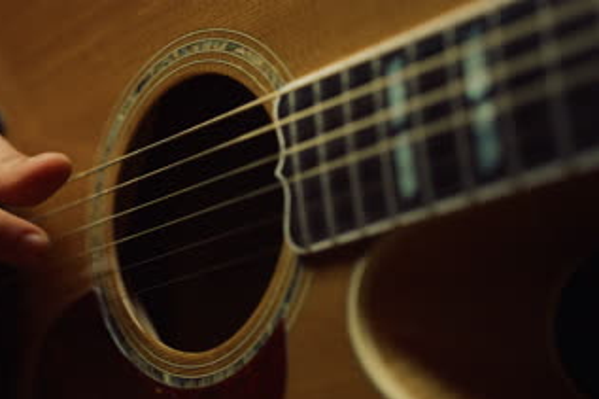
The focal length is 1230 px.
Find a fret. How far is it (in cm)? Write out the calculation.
Position in the image: (503, 101)
Edge pixels: (494, 12), (511, 176)
Size in the image = sqrt((511 - 494)^2 + (176 - 12)^2) = 165 px
Physical size ≈ 4.8 cm
Distance = focal length * physical size / size in the image = 1230 * 4.8 / 165 = 35.8 cm
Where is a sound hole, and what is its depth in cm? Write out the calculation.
Position in the image: (199, 214)
Edge pixels: (189, 350), (208, 74)
Size in the image = sqrt((208 - 189)^2 + (350 - 74)^2) = 277 px
Physical size ≈ 11.1 cm
Distance = focal length * physical size / size in the image = 1230 * 11.1 / 277 = 49.3 cm
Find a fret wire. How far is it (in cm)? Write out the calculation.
Position in the image: (454, 110)
Edge pixels: (448, 29), (467, 190)
Size in the image = sqrt((467 - 448)^2 + (190 - 29)^2) = 162 px
Physical size ≈ 4.8 cm
Distance = focal length * physical size / size in the image = 1230 * 4.8 / 162 = 36.4 cm
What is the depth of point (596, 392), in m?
0.401
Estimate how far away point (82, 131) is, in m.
0.523
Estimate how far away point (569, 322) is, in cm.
40.6
